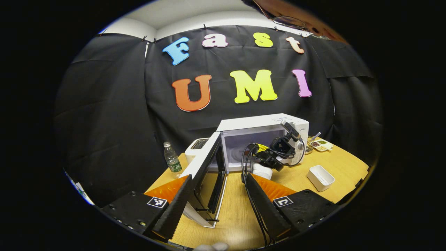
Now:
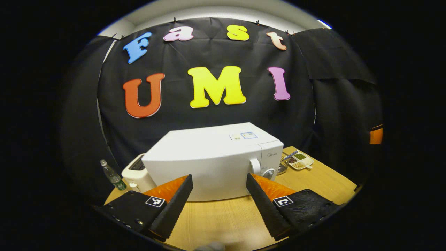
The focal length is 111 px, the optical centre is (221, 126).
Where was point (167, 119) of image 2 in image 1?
[214, 112]
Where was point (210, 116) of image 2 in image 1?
[250, 109]
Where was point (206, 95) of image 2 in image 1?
[246, 93]
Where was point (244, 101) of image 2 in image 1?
[276, 98]
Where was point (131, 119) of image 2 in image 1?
[181, 112]
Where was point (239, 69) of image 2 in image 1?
[269, 72]
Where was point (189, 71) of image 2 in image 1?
[231, 74]
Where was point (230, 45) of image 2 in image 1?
[259, 52]
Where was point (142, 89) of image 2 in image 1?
[192, 87]
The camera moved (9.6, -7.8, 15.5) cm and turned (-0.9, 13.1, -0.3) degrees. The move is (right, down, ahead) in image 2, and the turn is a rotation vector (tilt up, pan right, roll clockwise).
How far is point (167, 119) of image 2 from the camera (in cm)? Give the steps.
In image 1: (214, 112)
Lens distortion: too large to triangulate
Depth by eye: about 57.3 cm
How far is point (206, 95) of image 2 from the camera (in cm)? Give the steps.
In image 1: (246, 93)
Lens distortion: too large to triangulate
Depth by eye: about 60.7 cm
